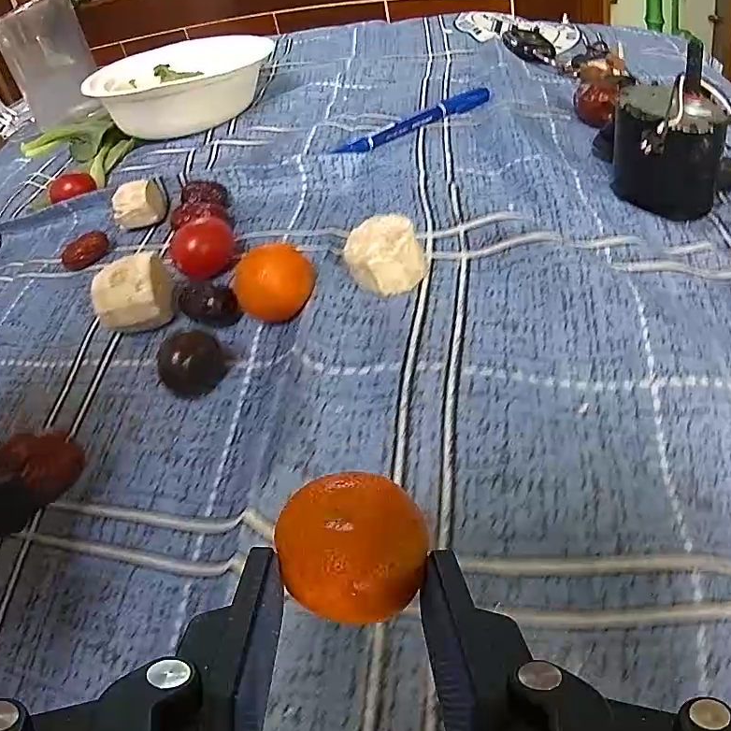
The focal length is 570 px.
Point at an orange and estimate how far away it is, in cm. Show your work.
Location: (351, 536)
Opposite edges: (336, 474), (370, 622)
Size in the image = √((370 − 336)² + (622 − 474)²) = 152 px
Real size ≈ 3.2 cm
Depth = focal length × real size / size in the image = 570 × 3.2 / 152 = 12.0 cm
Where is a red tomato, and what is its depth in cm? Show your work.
Location: (201, 244)
Opposite edges: (176, 266), (231, 229)
Size in the image = √((231 − 176)² + (266 − 229)²) = 66 px
Real size ≈ 3.0 cm
Depth = focal length × real size / size in the image = 570 × 3.0 / 66 = 25.9 cm
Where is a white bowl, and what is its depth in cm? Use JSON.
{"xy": [154, 109], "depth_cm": 34.8}
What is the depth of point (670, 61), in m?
0.362
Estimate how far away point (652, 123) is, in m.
0.204
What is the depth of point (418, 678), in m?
0.137
